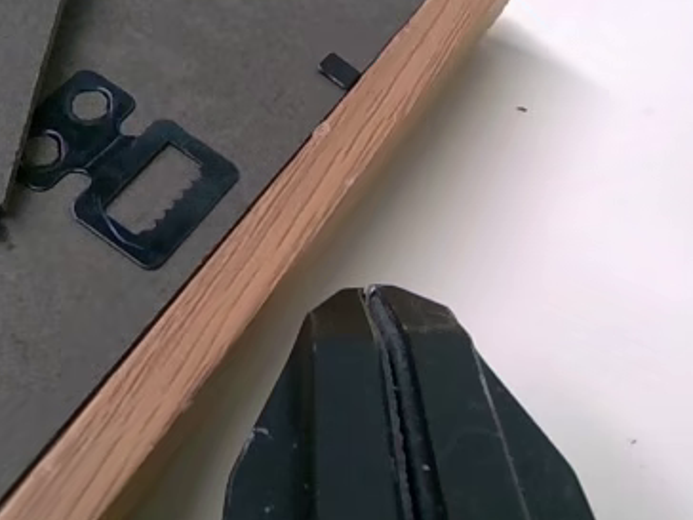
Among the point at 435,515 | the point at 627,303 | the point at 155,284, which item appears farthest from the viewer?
the point at 627,303

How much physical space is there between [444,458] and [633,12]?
0.481 ft

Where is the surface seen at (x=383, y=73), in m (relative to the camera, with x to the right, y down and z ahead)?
(0.006, -0.031, 0.126)

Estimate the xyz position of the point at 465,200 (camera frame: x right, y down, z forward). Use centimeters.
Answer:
(2.3, -1.1, 14.5)

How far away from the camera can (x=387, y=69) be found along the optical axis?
0.13 metres

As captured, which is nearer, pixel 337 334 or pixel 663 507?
pixel 337 334

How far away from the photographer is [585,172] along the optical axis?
0.15 meters

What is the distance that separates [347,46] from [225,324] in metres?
0.06

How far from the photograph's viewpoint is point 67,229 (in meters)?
0.10

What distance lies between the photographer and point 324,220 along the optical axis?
0.364 ft

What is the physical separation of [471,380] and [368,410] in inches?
0.41

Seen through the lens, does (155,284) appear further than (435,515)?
Yes

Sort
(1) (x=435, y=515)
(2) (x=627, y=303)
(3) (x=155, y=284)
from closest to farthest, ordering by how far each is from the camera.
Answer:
(1) (x=435, y=515), (3) (x=155, y=284), (2) (x=627, y=303)

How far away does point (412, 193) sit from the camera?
0.14 m

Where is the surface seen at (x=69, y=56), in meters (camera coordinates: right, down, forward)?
(-0.046, -0.034, 0.120)

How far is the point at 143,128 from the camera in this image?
4.54 inches

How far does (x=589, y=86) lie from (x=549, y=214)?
36 mm

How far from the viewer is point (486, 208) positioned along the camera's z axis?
0.14 meters

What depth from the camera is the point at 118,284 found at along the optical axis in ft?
0.33

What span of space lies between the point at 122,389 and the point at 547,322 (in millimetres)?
77

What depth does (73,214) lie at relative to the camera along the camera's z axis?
105 mm

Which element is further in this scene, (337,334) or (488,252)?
(488,252)
